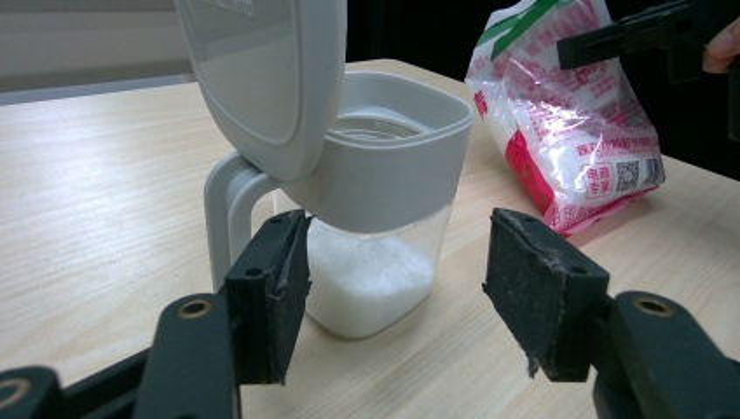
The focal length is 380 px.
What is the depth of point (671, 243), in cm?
27.3
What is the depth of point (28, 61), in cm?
125.3
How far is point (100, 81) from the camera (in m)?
1.38
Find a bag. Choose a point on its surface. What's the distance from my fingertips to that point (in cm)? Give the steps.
Where the fingertips would meet: at (404, 231), depth ≈ 11.2 cm
Bag: at (573, 123), depth ≈ 29.0 cm
Forward = object depth - fingertip depth = 29.0 - 11.2 = 17.8 cm
Right of the fingertips ≈ 14.7 cm
Down from the fingertips ≈ -7.3 cm
Distance = √(forward² + right² + down²) = √(17.8² + 14.7² + (-7.3)²) = 24.2 cm
